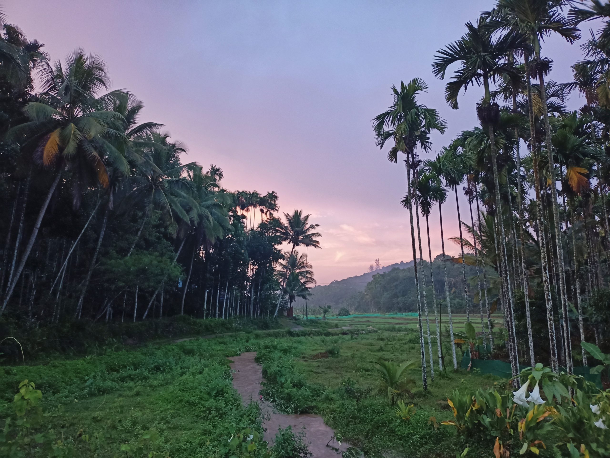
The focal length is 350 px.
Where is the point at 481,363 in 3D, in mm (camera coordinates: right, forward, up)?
(5968, 11836, -4529)

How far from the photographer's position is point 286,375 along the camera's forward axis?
1125 centimetres

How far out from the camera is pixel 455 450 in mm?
5457

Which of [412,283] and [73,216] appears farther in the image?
[412,283]

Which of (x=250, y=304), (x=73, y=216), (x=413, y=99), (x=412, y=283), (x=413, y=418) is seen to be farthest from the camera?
(x=412, y=283)

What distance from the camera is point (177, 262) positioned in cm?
2950

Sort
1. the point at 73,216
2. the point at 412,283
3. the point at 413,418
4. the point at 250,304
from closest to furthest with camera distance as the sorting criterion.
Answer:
the point at 413,418, the point at 73,216, the point at 250,304, the point at 412,283

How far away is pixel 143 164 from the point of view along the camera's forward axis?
19.1 metres

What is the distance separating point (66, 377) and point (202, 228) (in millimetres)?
17325

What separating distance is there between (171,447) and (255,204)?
3979 centimetres

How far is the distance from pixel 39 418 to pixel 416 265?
8747 mm

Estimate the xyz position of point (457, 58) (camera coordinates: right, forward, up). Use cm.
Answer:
(390, 897, 436)

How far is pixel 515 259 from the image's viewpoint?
13.1 meters

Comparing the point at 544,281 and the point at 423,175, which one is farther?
the point at 423,175

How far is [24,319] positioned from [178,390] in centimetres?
887

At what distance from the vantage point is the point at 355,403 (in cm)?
827

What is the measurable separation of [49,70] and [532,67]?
17157 mm

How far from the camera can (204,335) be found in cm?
2539

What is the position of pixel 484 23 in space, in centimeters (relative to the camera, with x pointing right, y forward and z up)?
(437, 855, 500)

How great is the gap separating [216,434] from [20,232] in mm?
12252

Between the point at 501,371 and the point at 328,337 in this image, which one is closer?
the point at 501,371

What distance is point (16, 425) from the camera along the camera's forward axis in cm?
322

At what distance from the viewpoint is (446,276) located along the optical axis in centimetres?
1183
